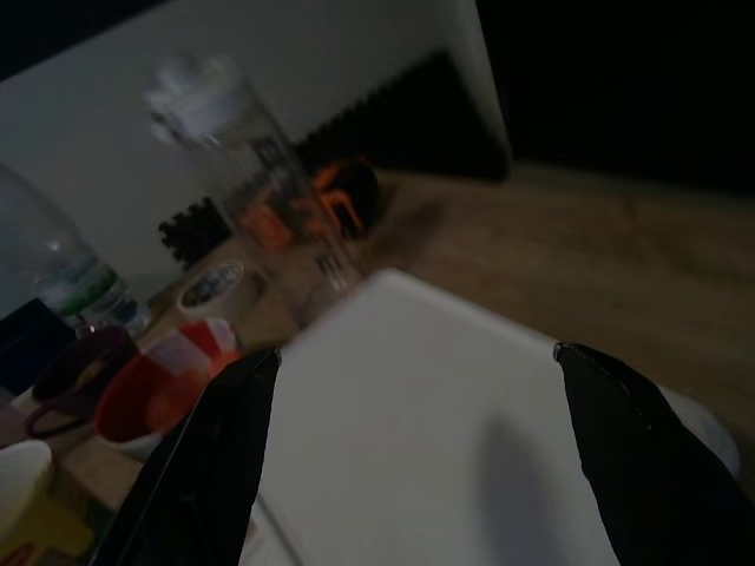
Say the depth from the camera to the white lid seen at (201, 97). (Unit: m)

approximately 0.327 m

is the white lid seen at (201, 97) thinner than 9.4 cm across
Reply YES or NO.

YES

